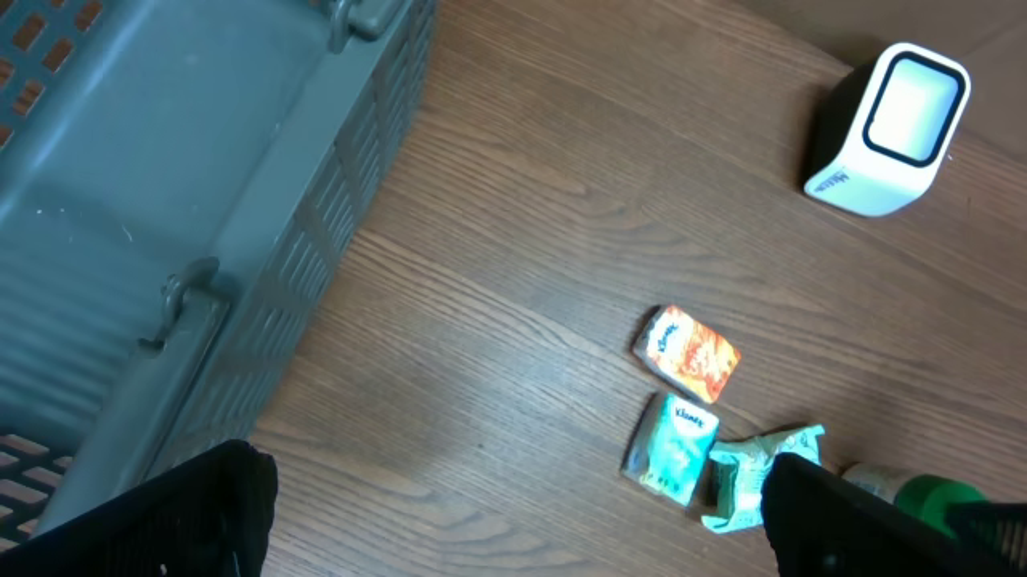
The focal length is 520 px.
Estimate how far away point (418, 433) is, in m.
0.407
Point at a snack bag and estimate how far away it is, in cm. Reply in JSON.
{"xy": [690, 355], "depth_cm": 42.2}
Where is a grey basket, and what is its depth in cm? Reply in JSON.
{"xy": [204, 114], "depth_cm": 39.3}
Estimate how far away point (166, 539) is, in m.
0.071
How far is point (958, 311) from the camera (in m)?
0.503
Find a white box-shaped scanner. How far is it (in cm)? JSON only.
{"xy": [896, 103], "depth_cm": 43.5}
